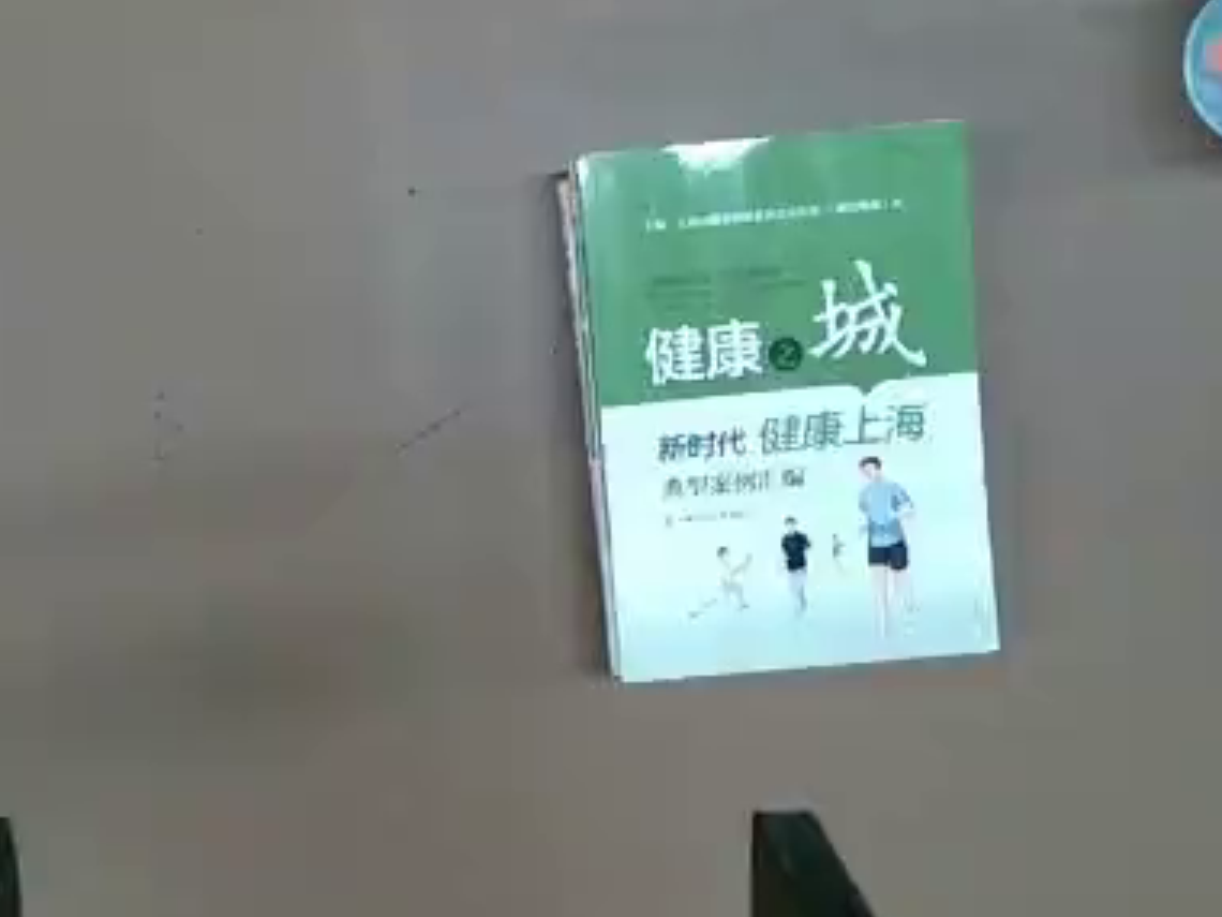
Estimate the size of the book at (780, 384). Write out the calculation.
Actual size ~ 23.9 cm
Opposite edges: (760, 140), (805, 669)
Size in pixels = sqrt((805 - 760)**2 + (669 - 140)**2) = 531 px
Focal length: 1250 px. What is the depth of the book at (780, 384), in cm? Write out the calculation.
Depth = focal length * actual size / size in pixels = 1250 * 23.9 / 531 = 56.3 cm
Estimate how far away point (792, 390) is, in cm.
55.7
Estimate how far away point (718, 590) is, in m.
0.563
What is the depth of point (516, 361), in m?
0.597
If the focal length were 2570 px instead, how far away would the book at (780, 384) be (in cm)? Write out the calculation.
Depth = focal length * actual size / size in pixels = 2570 * 23.9 / 531 = 115.7 cm
